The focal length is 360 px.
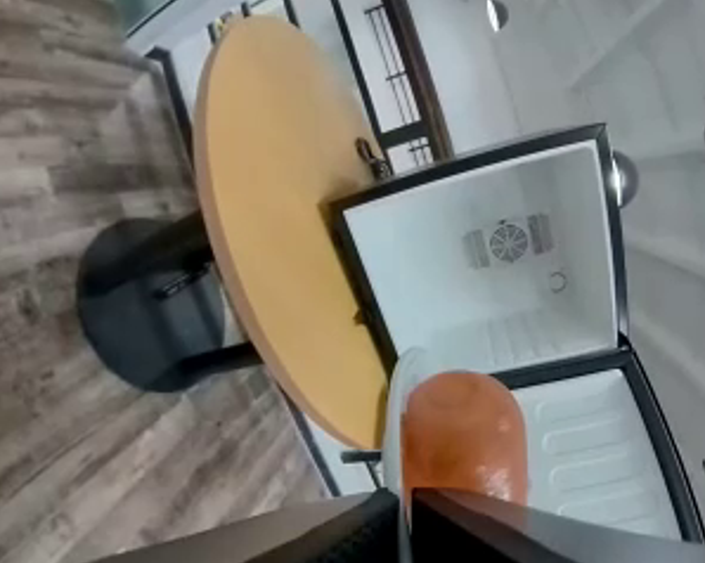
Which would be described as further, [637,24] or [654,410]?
[637,24]

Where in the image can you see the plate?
[393,434]

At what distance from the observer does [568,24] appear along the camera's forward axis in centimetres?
325.0

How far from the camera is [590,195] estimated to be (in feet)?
1.674

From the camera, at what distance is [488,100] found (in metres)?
3.775

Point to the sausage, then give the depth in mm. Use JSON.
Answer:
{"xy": [460, 436], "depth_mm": 108}

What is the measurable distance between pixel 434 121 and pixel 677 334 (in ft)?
12.623

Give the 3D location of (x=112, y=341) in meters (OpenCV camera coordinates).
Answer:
(-0.678, 0.156, 0.918)

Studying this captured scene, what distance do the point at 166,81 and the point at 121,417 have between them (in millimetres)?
1288

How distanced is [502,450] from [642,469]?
49.6cm

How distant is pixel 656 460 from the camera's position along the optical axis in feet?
1.200

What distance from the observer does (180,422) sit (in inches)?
41.09

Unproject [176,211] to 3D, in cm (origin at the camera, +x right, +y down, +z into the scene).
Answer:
(-64.6, -26.0, 126.7)

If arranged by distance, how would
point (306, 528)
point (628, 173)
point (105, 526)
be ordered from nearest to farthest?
point (306, 528) → point (105, 526) → point (628, 173)

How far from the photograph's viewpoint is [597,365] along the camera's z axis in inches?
20.47

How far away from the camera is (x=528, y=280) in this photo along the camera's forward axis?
2.484ft

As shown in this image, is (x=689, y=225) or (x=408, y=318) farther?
(x=689, y=225)

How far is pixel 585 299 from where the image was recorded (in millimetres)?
653

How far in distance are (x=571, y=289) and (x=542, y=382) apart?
29.8cm
